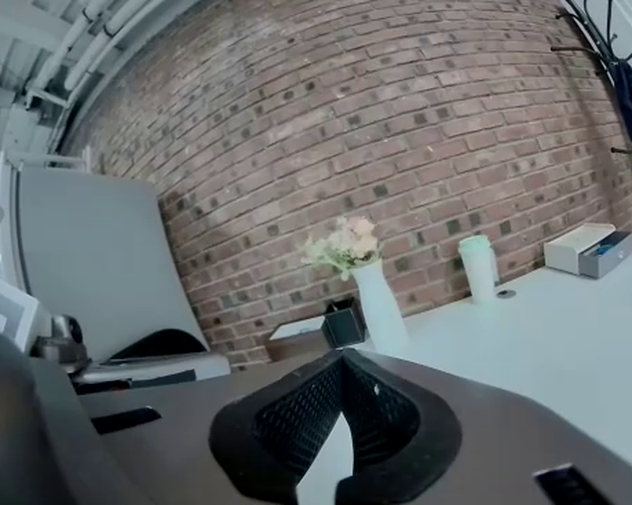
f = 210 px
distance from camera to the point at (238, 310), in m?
around 0.755 metres

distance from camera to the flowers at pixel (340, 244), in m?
around 0.444 metres

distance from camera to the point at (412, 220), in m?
around 0.577 metres

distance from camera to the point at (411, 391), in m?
around 0.062 metres

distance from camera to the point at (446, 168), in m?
around 0.531 metres

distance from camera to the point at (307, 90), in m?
around 0.585 metres

